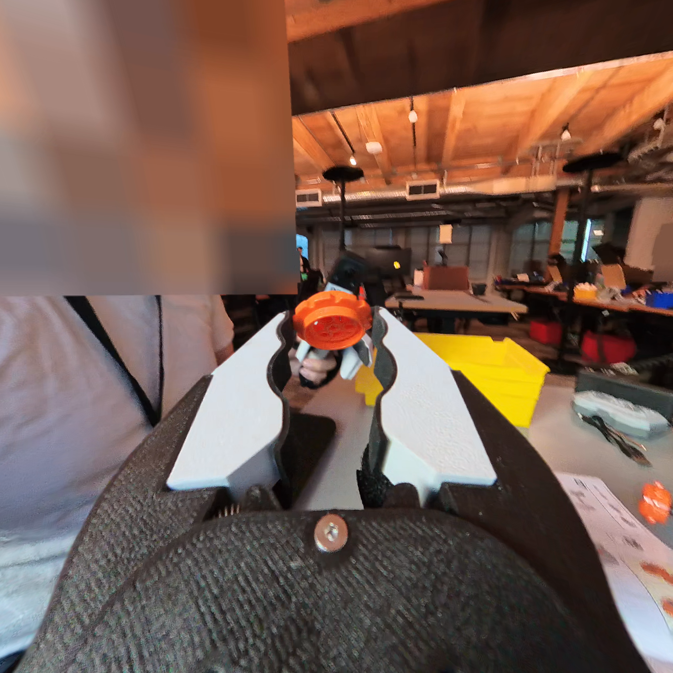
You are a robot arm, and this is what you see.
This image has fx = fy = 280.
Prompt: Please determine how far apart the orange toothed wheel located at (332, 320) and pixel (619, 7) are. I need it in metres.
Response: 3.308 m

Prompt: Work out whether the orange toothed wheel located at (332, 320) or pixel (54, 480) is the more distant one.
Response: pixel (54, 480)

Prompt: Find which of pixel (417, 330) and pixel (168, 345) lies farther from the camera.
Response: pixel (417, 330)

